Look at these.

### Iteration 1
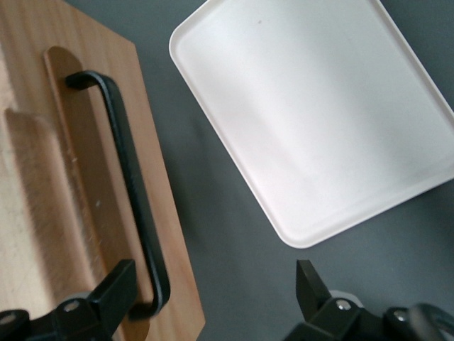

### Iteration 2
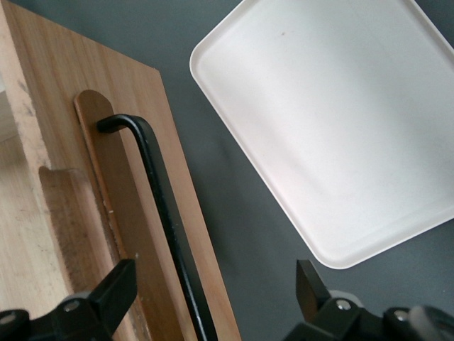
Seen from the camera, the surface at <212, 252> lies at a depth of 25cm.
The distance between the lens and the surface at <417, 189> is 34cm.
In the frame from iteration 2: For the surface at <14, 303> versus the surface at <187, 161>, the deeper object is the surface at <187, 161>.
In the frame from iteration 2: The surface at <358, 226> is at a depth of 37cm.
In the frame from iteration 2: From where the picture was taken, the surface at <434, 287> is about 35cm away.
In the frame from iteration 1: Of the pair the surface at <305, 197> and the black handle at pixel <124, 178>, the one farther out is the surface at <305, 197>.
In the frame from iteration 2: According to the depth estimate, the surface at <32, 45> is 13cm from the camera.
